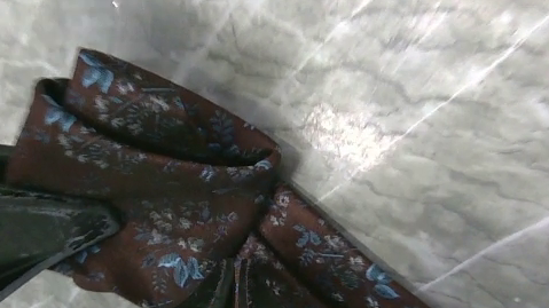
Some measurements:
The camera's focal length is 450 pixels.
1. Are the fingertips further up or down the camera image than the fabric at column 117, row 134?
down
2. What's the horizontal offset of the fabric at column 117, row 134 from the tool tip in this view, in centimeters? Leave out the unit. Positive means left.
3.2
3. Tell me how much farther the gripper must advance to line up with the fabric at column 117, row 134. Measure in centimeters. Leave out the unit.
1.5
